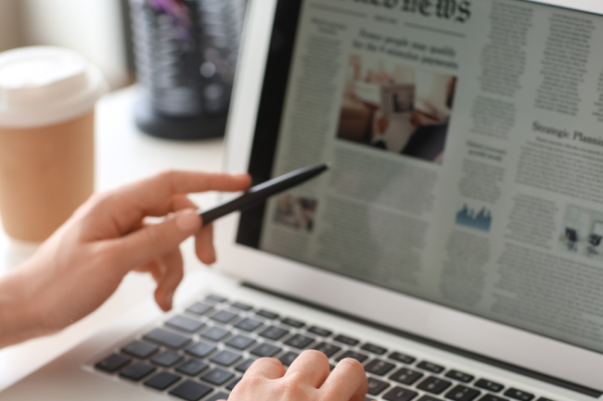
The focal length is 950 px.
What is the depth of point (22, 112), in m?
0.637
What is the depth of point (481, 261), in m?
0.561
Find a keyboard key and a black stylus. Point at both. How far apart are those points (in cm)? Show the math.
Keyboard key: at (167, 338), depth ≈ 56.8 cm
Black stylus: at (262, 193), depth ≈ 57.9 cm
Difference across the image ≈ 10.3 cm
Depth difference = 57.9 - 56.8 = 1.1 cm
Straight-line distance = √(difference across the image² + depth difference²) = √(10.3² + 1.1²) = 10.4 cm
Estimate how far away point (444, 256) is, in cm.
57.0
